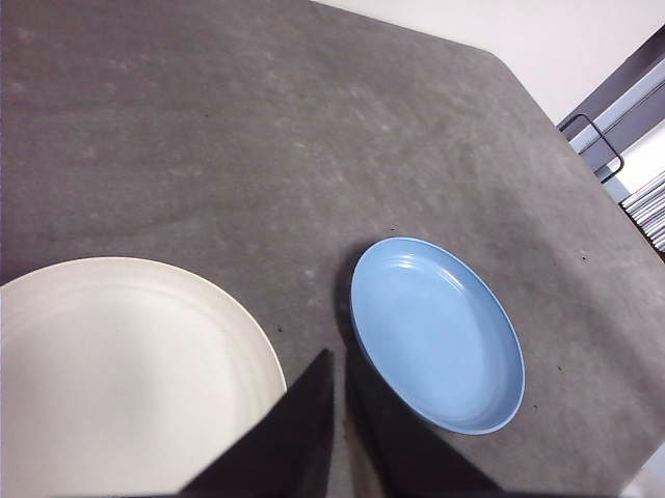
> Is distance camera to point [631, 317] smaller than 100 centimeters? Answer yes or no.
yes
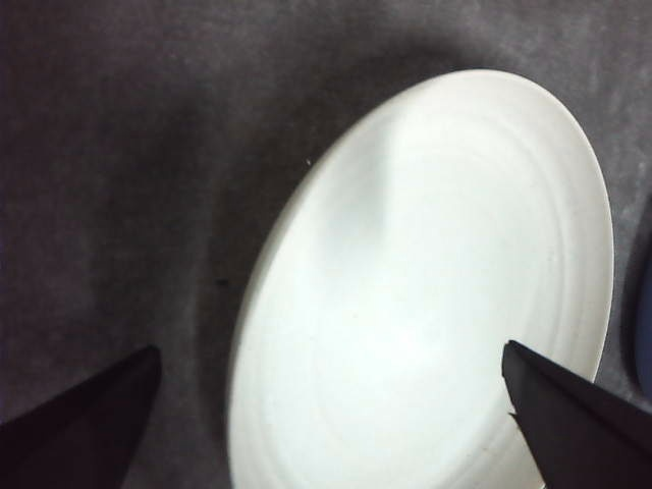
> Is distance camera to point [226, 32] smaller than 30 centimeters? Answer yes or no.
yes
